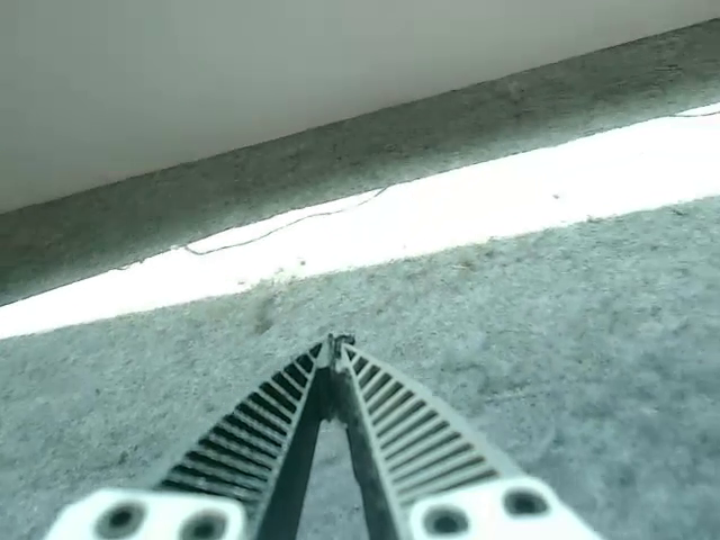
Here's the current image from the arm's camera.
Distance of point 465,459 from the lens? Roughly 8.4 cm.
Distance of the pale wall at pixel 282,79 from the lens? Roughly 42.9 cm.
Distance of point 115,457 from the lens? Roughly 25.0 cm.
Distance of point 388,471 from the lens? Roughly 8.5 cm.
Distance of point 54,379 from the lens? Roughly 30.1 cm.
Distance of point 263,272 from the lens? Roughly 32.4 cm.
